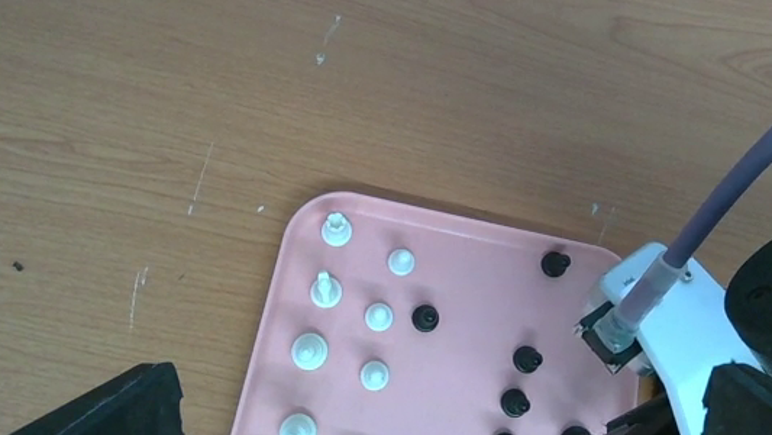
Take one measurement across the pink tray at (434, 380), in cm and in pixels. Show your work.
True size ≈ 22.3 cm
Edge pixels: (251, 363), (635, 399)
Size in the image = sqrt((635 - 251)^2 + (399 - 363)^2) = 386 px
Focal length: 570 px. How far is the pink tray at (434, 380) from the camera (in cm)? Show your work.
Depth = focal length * true size / size in the image = 570 * 22.3 / 386 = 32.9 cm
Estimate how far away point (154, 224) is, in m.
0.326
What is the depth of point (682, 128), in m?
0.402
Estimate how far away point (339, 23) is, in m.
0.381
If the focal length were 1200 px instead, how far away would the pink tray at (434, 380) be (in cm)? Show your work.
Depth = focal length * true size / size in the image = 1200 * 22.3 / 386 = 69.3 cm
